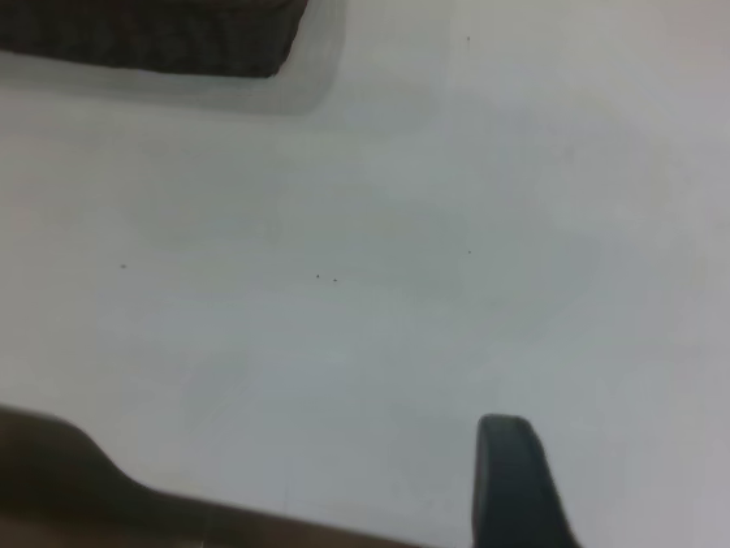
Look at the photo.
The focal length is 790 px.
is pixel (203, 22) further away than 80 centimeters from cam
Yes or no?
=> No
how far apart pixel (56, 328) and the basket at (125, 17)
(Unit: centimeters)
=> 16.7 centimeters
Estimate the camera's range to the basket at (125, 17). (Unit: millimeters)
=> 408 millimeters
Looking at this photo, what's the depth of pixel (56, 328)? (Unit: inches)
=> 16.4 inches
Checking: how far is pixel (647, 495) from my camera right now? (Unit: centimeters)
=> 40.8 centimeters
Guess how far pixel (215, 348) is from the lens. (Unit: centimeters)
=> 41.9 centimeters
